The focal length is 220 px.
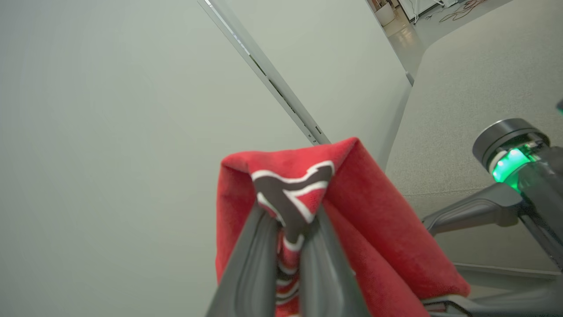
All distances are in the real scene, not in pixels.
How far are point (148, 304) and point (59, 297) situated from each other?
6.05 inches

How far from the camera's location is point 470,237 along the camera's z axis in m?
0.432

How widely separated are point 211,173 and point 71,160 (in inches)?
10.86

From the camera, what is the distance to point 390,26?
13.103ft

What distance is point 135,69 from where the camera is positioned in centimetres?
47.8

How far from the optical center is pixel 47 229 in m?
0.346

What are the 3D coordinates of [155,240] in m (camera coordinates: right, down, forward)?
(-0.272, 0.193, 0.449)

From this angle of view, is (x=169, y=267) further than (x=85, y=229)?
Yes

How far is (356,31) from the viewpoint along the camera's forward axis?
109.4cm

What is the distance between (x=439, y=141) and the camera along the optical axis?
0.524 m

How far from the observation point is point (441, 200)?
0.450 metres

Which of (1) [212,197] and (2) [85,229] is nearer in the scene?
(2) [85,229]

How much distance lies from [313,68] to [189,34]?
1.562 ft

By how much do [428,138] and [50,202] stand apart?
32.80 inches

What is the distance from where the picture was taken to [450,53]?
2.786 feet

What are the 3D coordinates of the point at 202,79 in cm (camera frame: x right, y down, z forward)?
(-21.7, -19.5, 58.1)

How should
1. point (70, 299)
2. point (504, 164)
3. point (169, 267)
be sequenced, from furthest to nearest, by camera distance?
point (169, 267), point (70, 299), point (504, 164)

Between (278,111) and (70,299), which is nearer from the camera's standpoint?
(70,299)

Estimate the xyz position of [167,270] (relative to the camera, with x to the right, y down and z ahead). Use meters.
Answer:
(-0.250, 0.260, 0.452)

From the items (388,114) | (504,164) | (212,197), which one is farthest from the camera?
(388,114)

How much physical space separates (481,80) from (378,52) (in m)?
0.705

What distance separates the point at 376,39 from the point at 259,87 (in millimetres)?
897

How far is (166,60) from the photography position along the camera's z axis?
1.722ft
